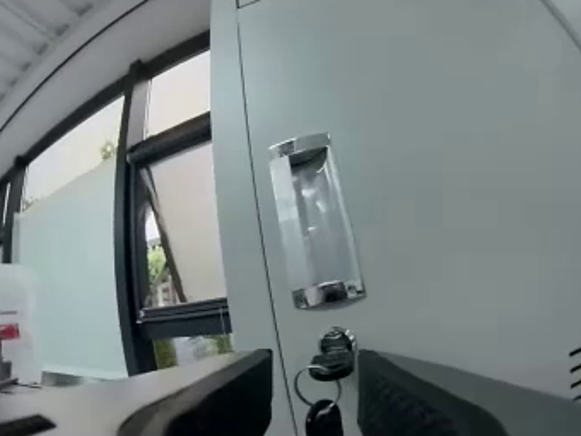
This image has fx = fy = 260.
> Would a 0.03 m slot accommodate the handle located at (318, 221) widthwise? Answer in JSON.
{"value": false}
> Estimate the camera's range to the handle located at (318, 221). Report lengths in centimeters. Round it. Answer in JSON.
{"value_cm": 15}
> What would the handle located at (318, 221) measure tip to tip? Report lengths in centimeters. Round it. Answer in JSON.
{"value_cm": 11}
